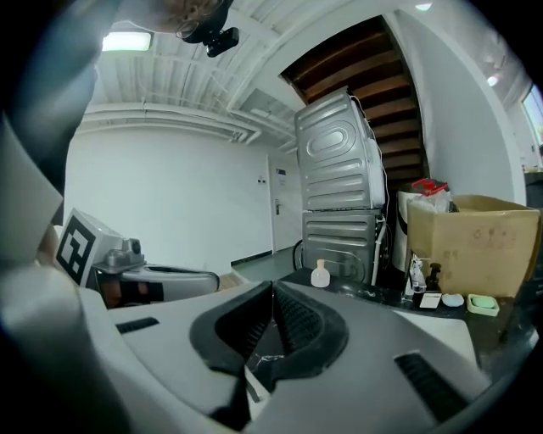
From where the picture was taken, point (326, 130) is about 72 centimetres away.
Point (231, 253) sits 208 centimetres from the camera.
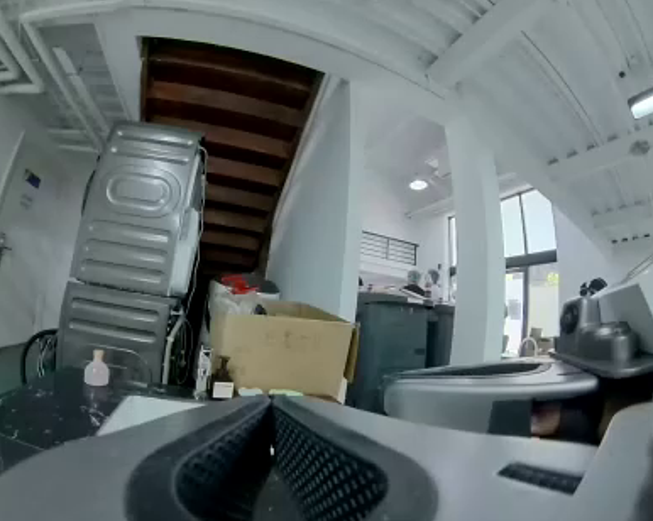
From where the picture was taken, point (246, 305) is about 106 centimetres away.
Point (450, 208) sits 323 centimetres from the camera.
